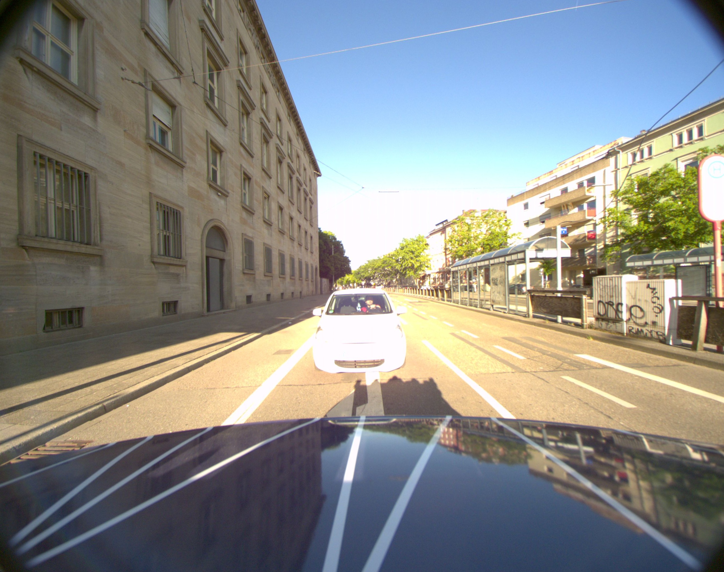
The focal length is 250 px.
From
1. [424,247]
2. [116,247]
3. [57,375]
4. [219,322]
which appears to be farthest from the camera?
[424,247]

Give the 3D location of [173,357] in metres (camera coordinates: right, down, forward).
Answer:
(-4.40, 1.60, 5.88)

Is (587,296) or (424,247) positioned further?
(424,247)

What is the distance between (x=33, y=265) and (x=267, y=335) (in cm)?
559

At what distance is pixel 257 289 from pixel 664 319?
18.3 meters

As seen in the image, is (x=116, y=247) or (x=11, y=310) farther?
(x=116, y=247)

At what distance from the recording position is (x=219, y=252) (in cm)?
1346

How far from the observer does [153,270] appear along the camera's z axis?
898cm

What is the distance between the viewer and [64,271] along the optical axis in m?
6.33

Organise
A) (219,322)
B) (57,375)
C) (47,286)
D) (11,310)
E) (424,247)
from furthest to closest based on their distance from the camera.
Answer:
(424,247), (219,322), (47,286), (11,310), (57,375)

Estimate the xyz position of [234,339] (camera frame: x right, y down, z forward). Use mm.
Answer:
(-4039, 1573, 7945)

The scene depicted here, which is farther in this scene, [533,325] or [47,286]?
[533,325]

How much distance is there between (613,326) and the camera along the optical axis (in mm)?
6290

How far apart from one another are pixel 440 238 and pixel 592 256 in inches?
1449

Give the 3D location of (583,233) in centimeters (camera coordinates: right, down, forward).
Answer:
(2612, -654, 3020)

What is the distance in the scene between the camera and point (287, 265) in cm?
2455

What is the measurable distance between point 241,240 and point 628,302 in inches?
666

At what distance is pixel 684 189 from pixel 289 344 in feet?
96.6

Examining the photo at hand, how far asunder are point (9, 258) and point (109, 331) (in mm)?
2785

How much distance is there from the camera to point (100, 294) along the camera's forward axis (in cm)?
716

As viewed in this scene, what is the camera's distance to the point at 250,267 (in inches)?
651

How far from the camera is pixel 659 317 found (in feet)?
17.5

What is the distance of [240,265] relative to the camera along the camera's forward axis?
50.1ft
